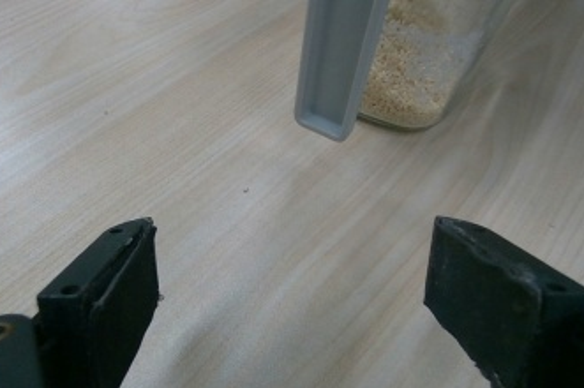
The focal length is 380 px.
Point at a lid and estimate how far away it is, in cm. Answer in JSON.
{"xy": [344, 22], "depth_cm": 11.1}
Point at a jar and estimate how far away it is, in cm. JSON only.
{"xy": [390, 52], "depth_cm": 14.4}
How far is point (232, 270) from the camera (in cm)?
13.6
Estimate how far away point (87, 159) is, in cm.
16.5
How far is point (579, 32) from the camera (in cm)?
21.8
